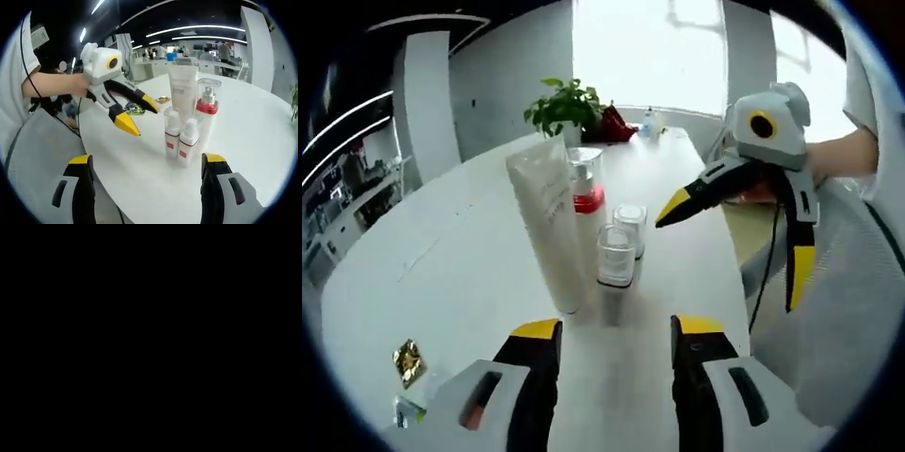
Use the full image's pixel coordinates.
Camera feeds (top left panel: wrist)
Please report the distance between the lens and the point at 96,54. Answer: approximately 136mm
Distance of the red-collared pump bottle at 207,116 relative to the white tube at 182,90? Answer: approximately 63mm
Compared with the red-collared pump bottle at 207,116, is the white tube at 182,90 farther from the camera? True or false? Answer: true
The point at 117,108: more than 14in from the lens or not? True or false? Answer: false
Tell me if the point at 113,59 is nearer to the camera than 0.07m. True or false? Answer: false
